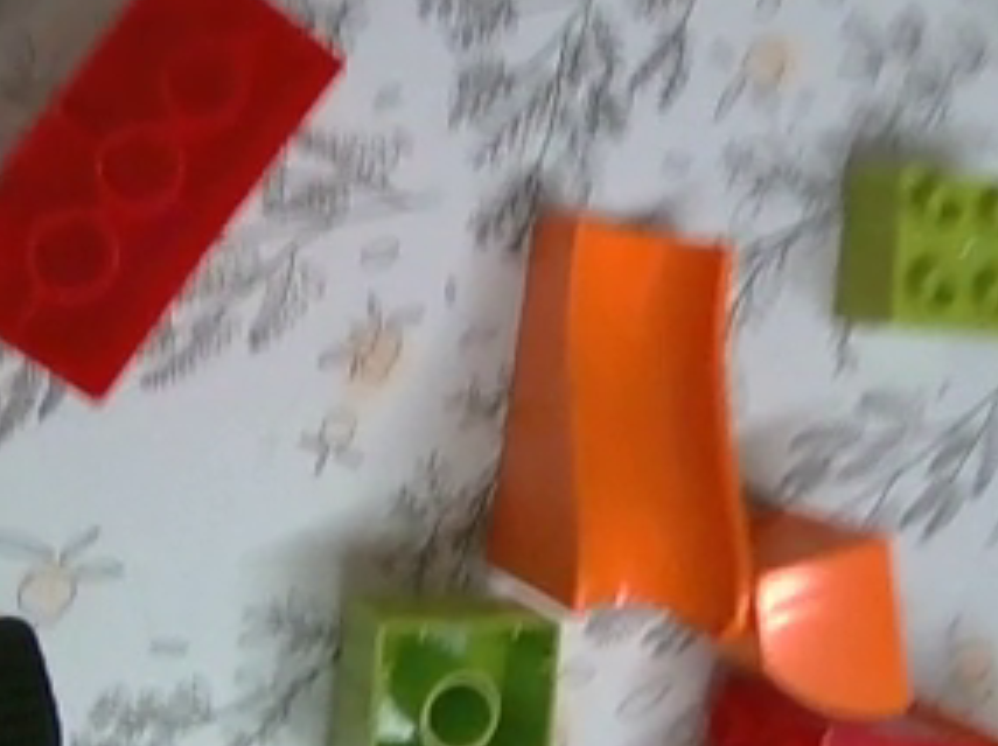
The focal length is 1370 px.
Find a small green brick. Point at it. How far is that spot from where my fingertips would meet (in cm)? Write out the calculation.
Where the fingertips would meet: pixel (581, 676), depth: about 9.4 cm
Small green brick: pixel (446, 684), depth: about 21.6 cm
Forward = object depth - fingertip depth = 21.6 - 9.4 = 12.2 cm
Right of the fingertips: about -1.9 cm
Down from the fingertips: about 4.6 cm
Distance = sqrt(forward^2 + right^2 + down^2) = sqrt(12.2^2 + (-1.9)^2 + 4.6^2) = 13.2 cm
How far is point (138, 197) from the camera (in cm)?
20.1
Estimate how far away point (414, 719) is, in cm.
21.5
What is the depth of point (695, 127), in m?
0.27
